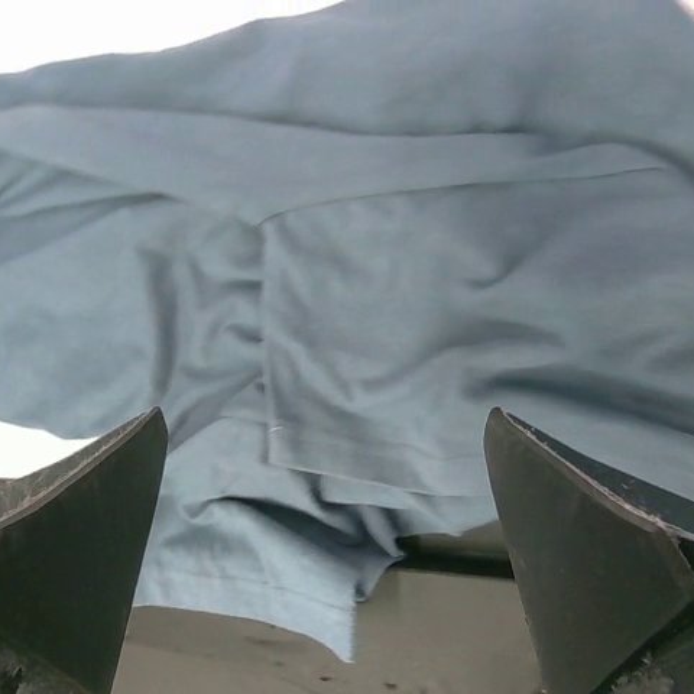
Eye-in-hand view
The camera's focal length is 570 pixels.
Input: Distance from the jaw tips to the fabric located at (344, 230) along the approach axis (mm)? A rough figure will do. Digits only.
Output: 115
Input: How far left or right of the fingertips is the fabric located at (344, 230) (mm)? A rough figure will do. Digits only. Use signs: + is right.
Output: +9
